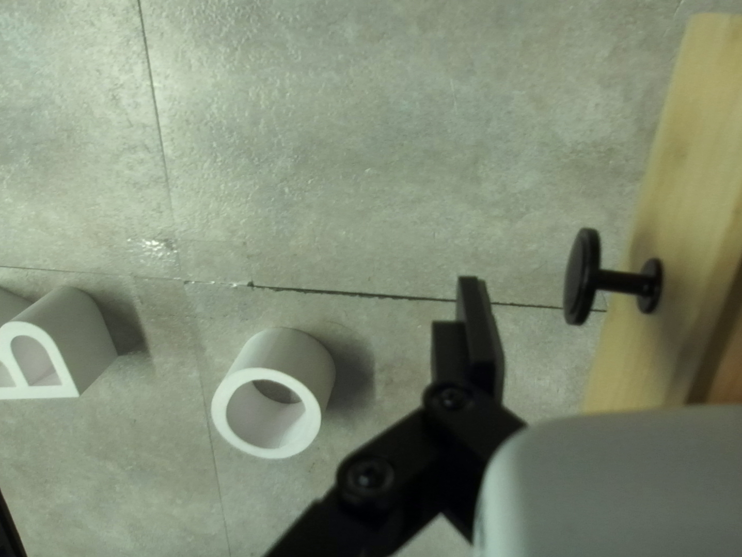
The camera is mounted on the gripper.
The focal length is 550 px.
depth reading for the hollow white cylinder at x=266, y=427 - 33.5 centimeters
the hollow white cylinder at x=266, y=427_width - 5.7 centimeters
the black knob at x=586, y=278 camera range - 15.9 centimeters
